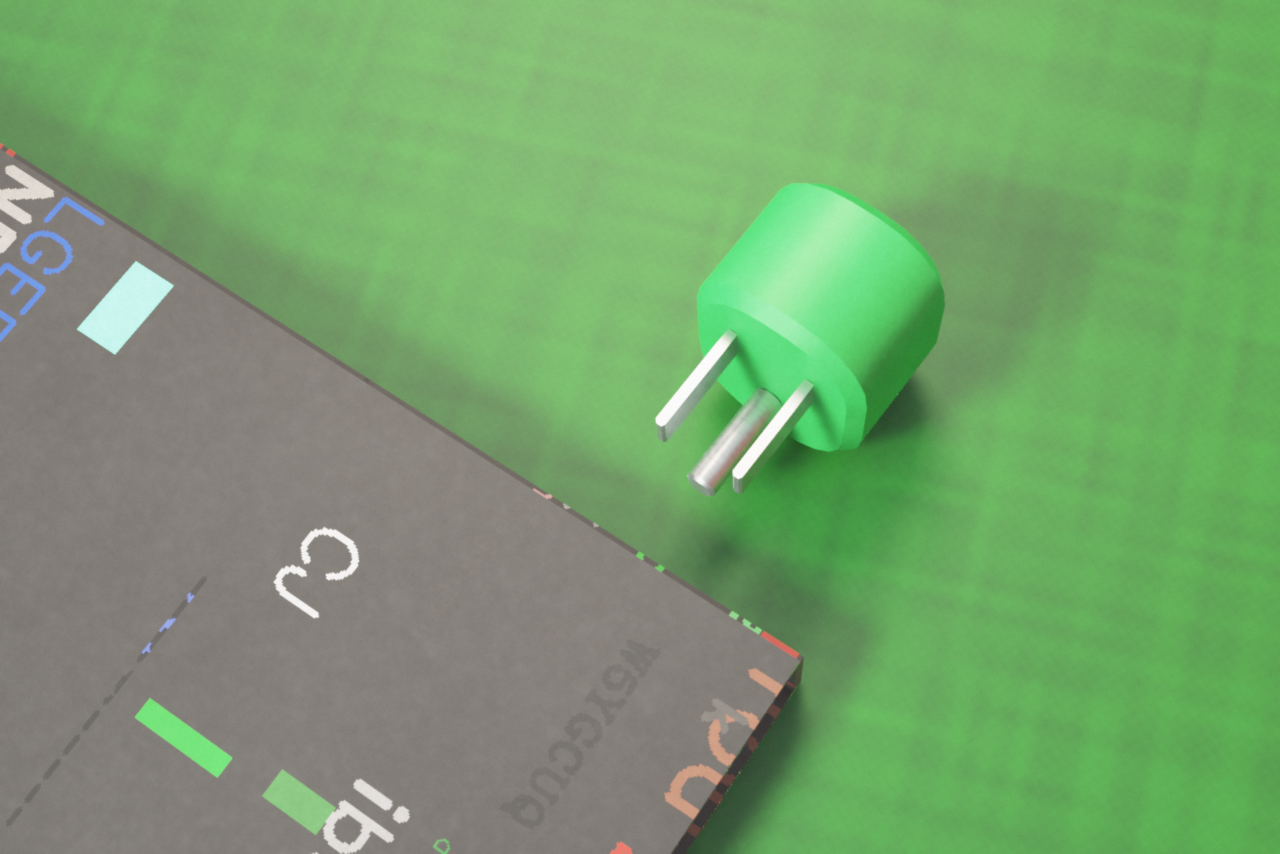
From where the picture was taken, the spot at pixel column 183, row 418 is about 0.27 m away.
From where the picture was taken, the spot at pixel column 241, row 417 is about 0.27 m away.
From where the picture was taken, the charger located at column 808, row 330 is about 0.24 m away.
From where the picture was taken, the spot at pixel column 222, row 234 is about 0.29 m away.
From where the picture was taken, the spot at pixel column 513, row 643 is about 0.25 m away.
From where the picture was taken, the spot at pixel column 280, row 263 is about 0.29 m away.
